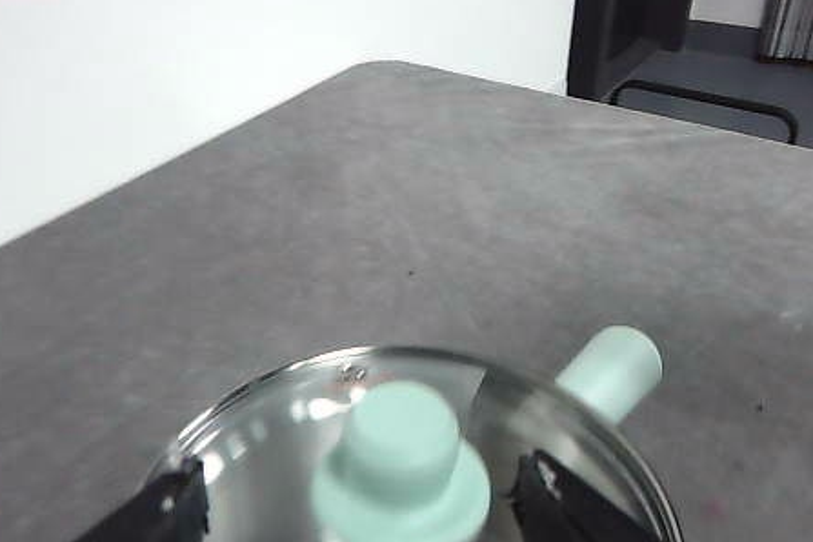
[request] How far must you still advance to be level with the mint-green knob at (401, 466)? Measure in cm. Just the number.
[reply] 7.8
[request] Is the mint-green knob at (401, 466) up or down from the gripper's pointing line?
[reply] down
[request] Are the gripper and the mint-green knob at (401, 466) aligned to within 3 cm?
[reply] No
